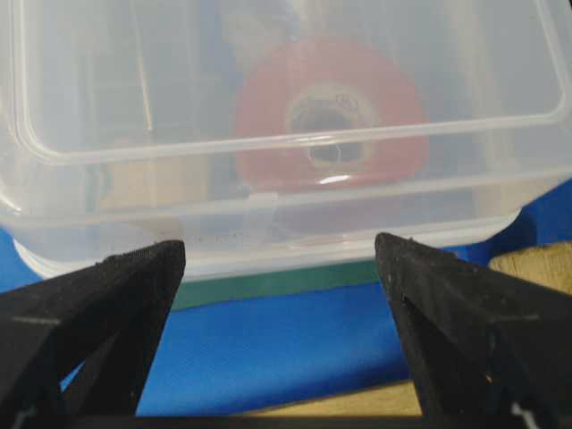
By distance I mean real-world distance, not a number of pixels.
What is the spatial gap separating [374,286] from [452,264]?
18.1cm

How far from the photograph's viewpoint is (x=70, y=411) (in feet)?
0.374

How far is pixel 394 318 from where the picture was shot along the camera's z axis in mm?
141

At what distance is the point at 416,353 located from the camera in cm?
12.6

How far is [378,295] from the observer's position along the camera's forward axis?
0.297 m

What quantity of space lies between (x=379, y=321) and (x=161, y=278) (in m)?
0.181

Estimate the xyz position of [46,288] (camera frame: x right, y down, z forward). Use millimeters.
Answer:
(-42, 12, 104)

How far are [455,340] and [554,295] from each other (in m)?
0.018

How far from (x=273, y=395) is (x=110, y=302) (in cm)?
19.0

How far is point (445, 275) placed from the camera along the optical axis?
0.363 feet

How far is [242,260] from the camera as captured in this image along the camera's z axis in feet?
0.739

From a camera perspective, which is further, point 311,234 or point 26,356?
point 311,234

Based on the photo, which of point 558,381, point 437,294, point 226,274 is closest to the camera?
point 558,381

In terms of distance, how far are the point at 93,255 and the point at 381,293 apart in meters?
0.147

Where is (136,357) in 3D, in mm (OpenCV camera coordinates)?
(-31, 29, 125)

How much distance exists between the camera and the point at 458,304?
0.099 meters

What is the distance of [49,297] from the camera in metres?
0.100

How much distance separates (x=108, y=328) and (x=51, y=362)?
0.82 inches

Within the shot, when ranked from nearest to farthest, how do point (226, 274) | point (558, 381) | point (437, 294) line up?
1. point (558, 381)
2. point (437, 294)
3. point (226, 274)

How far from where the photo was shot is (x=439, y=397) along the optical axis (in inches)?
4.57

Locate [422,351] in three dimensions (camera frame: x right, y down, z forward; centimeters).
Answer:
(3.0, 2.8, 12.4)

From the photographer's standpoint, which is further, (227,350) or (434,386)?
(227,350)
